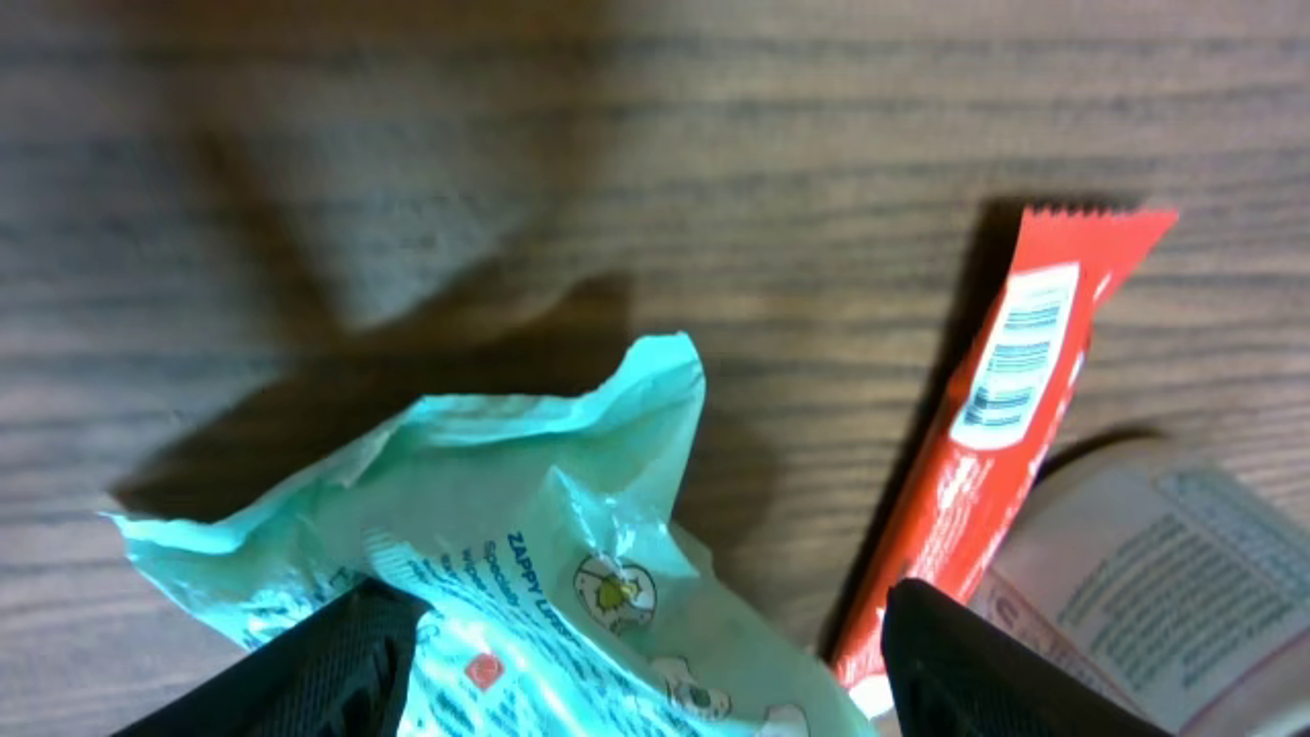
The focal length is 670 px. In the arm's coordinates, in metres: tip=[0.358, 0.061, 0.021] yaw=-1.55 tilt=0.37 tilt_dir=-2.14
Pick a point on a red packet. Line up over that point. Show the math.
Red packet: pixel (1079, 252)
Spot straight below the gripper: (647, 609)
Error right in the image ~ 0.078 m
Error up in the image ~ 0.036 m
Image right, in the arm's axes = (cos(yaw), sin(yaw)) = (cos(-1.55), sin(-1.55)) = (0.021, -1.000)
Image up, in the arm's axes = (-sin(yaw), cos(yaw)) = (1.000, 0.021)
Move = error right * image right + error up * image up = 0.078 * (0.021, -1.000) + 0.036 * (1.000, 0.021) = (0.038, -0.077) m
Target = tip + move = (0.358, 0.061) + (0.038, -0.077) = (0.396, -0.016) m
Distance to move = sqrt(0.038**2 + (-0.077)**2) = 0.086 m
Lined up before the move (within 0.02 m)? 0.086 >= 0.02, so no
